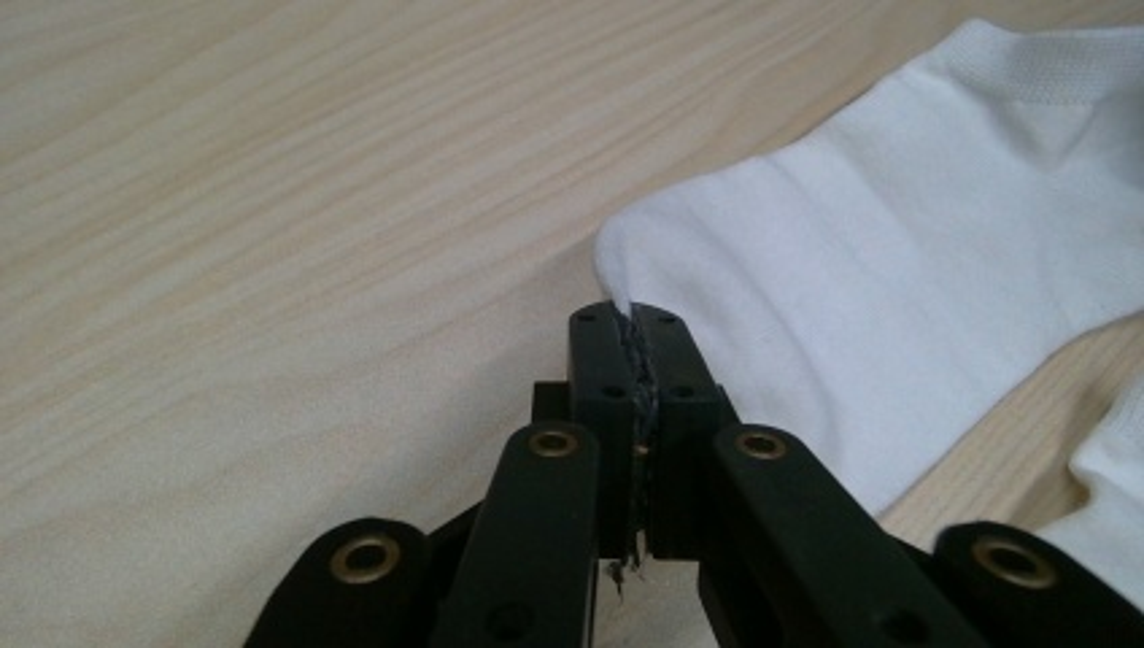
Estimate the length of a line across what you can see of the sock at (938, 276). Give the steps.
Actual size ~ 8.9 cm
Endpoints: (847, 108), (1003, 394)
Apparent size = sqrt((1003 - 847)**2 + (394 - 108)**2) = 326 px
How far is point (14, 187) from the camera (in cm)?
13.4
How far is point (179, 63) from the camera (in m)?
0.156
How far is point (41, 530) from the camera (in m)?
0.104
